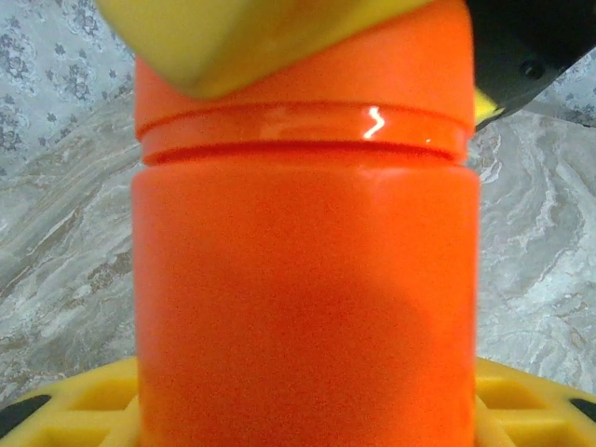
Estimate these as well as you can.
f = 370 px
Distance between the point at column 102, row 348 and the point at column 250, row 345 please
In centimetres, please. Leave out the unit.
32.8
What depth does the camera see the point at column 6, row 253 at in centimetres? Leave out the unit.
37.2
Does the point at column 94, row 360 appear closer to the camera than the point at column 250, row 345 in this picture? Yes or no?
No.
What's the range from the camera to the point at column 565, row 289 in centimetres? Leave out the unit.
35.2
Measure how far the point at column 565, row 289 and the point at column 6, row 253 are from each other. In centimetres, please. Leave out the unit.
56.2
How far back from the lens is the point at column 95, row 213 in centimetres? Leave out the unit.
40.4
i need the depth for the point at column 102, row 348
In centimetres, please. Leave out the unit.
31.4
